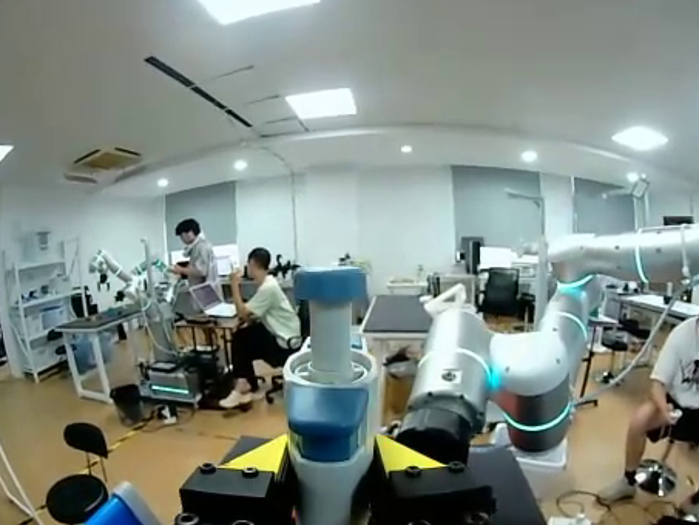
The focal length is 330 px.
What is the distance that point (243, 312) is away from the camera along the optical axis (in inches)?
92.85

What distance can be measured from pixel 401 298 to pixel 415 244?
2714mm

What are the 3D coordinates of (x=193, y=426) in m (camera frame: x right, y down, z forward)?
(-1.149, 1.181, 1.990)

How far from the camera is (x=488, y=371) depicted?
14.66 inches

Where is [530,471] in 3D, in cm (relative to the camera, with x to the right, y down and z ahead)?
(88.7, 93.9, 114.3)

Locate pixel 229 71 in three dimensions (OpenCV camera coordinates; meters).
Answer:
(-0.862, -1.490, 2.067)

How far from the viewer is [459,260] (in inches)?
205.71

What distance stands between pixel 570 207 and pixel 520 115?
10.009 ft

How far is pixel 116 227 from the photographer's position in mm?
4567

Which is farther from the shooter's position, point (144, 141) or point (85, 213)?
point (85, 213)

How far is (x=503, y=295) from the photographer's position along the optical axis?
3698mm

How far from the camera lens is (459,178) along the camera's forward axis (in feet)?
17.023

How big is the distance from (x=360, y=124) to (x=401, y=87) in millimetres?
1017

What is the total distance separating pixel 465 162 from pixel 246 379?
14.928ft

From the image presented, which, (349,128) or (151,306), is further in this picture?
(349,128)

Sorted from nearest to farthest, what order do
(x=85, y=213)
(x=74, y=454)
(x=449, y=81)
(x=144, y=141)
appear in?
1. (x=74, y=454)
2. (x=449, y=81)
3. (x=144, y=141)
4. (x=85, y=213)

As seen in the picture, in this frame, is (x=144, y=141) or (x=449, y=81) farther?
(x=144, y=141)

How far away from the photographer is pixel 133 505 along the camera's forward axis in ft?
0.632

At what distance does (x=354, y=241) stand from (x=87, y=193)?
446.1cm

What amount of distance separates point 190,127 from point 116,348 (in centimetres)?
334.7

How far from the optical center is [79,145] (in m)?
2.426

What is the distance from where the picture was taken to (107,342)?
3.296m

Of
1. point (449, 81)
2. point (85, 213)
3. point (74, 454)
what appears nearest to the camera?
point (74, 454)
